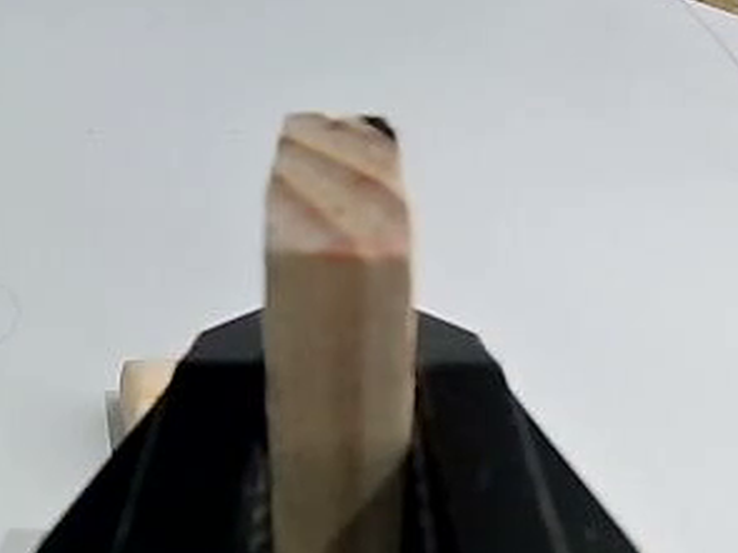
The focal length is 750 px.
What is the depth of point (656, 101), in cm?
37.3
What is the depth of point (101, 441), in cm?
21.2
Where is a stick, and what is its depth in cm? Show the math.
Position in the image: (336, 319)
Edge pixels: (273, 501), (399, 501)
Span in the image = 399 - 273 = 126 px
Physical span ≈ 1.1 cm
Distance = focal length × physical span / span in the image = 750 × 1.1 / 126 = 6.5 cm
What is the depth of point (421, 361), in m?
0.075
